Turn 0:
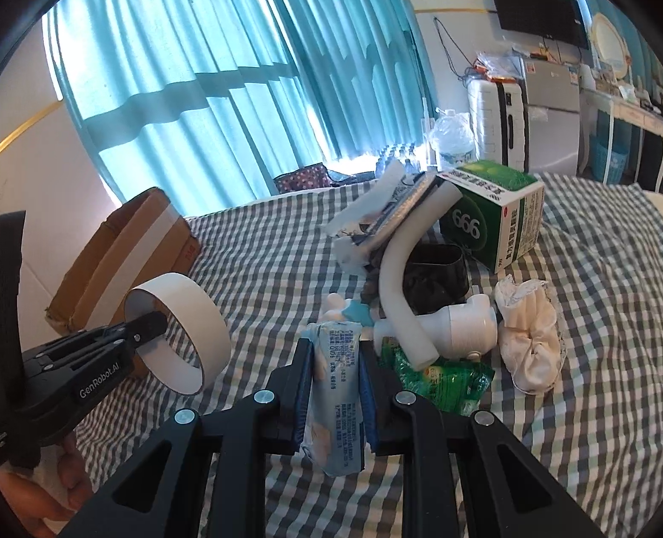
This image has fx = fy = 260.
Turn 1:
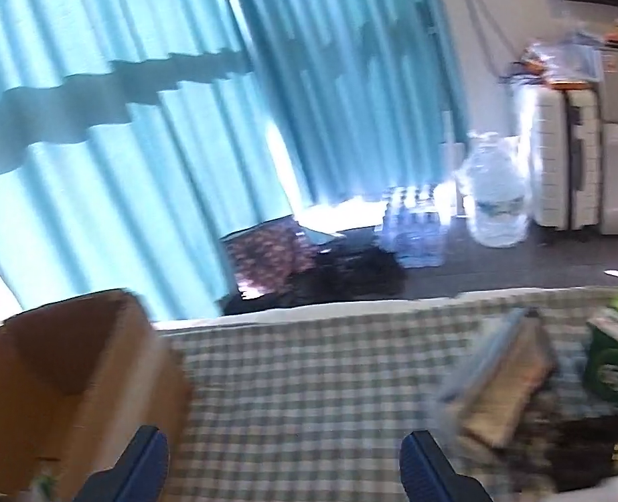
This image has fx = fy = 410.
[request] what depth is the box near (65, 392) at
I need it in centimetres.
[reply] Along the camera's viewing axis, the box near (65, 392) is 44.9 centimeters out.
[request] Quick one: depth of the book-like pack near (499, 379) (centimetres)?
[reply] The range from the camera to the book-like pack near (499, 379) is 28.0 centimeters.
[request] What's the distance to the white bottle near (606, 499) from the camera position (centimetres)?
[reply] The distance from the camera to the white bottle near (606, 499) is 19.0 centimeters.
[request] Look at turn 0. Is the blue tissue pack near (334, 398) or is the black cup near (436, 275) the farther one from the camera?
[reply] Checking the blue tissue pack near (334, 398) against the black cup near (436, 275), the farther from the camera turns out to be the black cup.
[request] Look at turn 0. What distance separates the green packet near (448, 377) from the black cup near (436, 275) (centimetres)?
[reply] The 3D distance between the green packet near (448, 377) and the black cup near (436, 275) comes to 8.4 centimeters.
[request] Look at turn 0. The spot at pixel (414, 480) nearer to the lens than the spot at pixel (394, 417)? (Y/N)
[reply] Y
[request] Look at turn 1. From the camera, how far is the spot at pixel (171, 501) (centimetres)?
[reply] Seen from the camera, the spot at pixel (171, 501) lies at a depth of 31.4 centimeters.
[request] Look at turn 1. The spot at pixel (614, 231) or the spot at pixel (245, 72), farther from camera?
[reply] Out of the spot at pixel (614, 231) and the spot at pixel (245, 72), the one further from the camera is the spot at pixel (245, 72).
